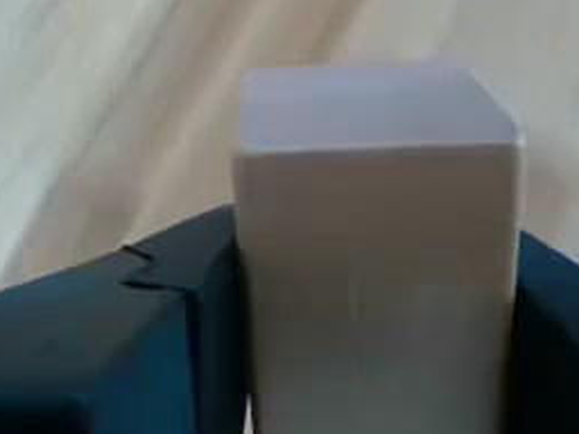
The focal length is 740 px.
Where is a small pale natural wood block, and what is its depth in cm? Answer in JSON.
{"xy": [378, 145], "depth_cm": 7.7}
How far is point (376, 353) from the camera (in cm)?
8.4
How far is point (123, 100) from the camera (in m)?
0.319
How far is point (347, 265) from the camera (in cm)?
8.1
